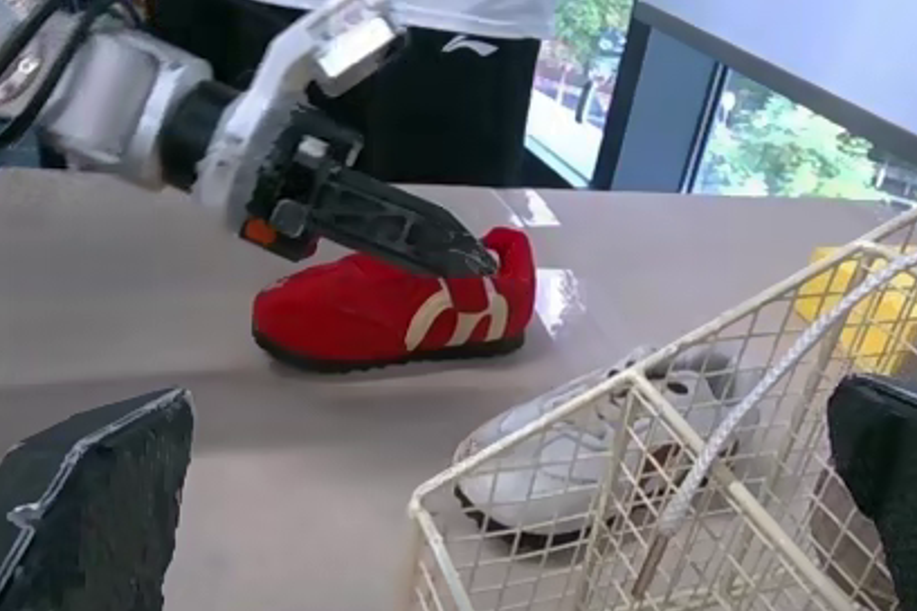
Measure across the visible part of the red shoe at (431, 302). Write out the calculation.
True size: about 14.9 cm
Endpoints: (252, 334), (535, 284)
Size in the image = sqrt((535 - 252)^2 + (334 - 284)^2) = 287 px
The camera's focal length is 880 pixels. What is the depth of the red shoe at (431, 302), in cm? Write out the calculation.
Depth = focal length * true size / size in the image = 880 * 14.9 / 287 = 45.7 cm
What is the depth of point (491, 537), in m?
0.37
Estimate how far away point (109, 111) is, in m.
0.35
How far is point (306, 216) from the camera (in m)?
0.36
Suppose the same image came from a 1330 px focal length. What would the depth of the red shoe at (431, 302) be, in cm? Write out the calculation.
Depth = focal length * true size / size in the image = 1330 * 14.9 / 287 = 69.0 cm
